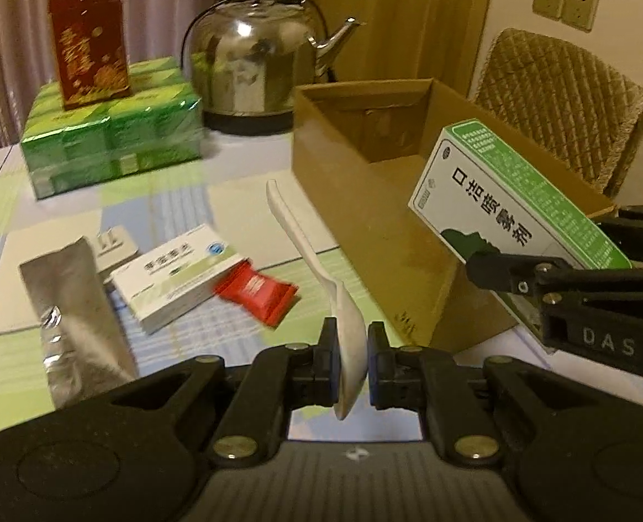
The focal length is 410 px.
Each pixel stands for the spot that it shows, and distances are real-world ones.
Question: Distance between the spot at (137,362) and the spot at (365,265) please
Answer: 0.231 metres

Question: What's the distance from my viewpoint to the spot at (349,234)?
Answer: 0.418 metres

Question: Find the distance between the spot at (569,240) and the camera.
Answer: 0.153 metres

Question: Does the spot at (137,362) fall at a range of less than 0.2 metres from the camera?
Answer: nope

